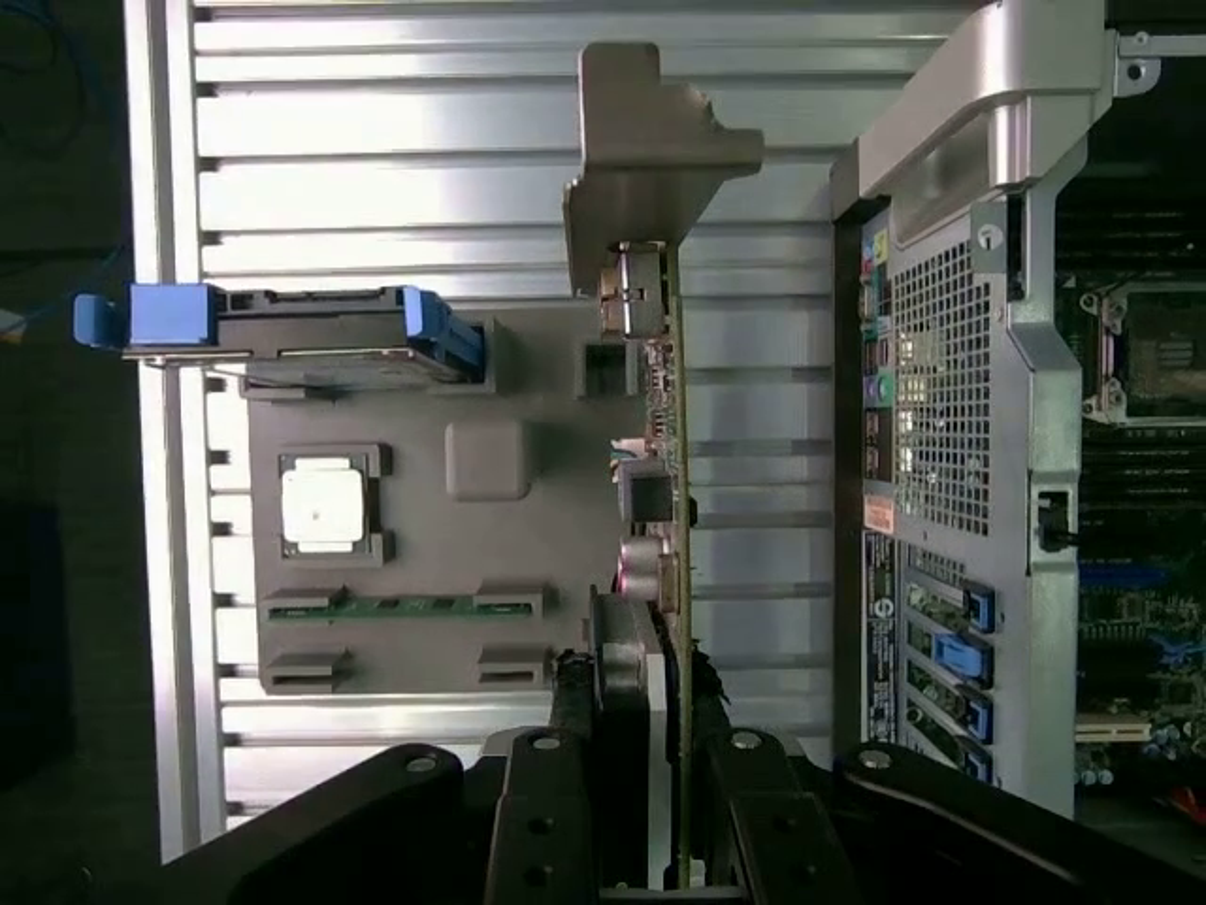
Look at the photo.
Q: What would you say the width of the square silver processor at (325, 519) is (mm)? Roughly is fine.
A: Roughly 44 millimeters
